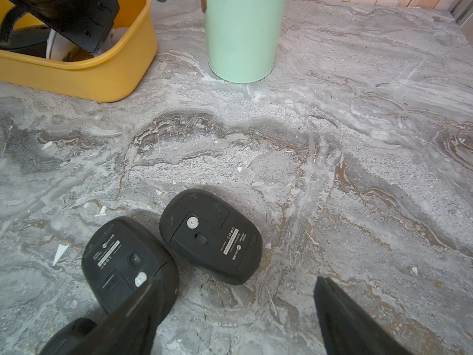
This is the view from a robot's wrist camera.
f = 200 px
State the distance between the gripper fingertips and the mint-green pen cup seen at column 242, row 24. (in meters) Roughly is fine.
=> I'd put it at 0.26 m.
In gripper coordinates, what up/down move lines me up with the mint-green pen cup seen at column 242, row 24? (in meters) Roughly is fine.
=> Go 0.13 m up.
